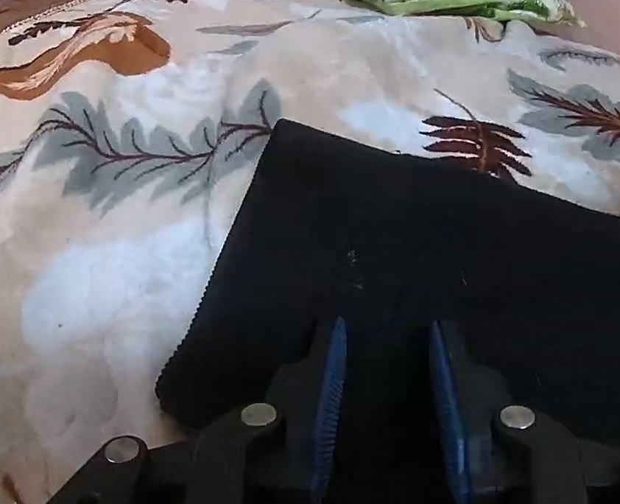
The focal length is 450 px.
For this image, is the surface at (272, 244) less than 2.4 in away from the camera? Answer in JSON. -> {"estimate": false}
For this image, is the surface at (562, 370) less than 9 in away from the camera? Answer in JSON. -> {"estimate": true}
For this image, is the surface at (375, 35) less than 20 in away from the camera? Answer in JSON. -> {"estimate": true}
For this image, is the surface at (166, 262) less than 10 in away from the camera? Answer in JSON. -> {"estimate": true}
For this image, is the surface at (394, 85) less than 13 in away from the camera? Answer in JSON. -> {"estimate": true}
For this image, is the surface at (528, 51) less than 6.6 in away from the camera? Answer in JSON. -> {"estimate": false}
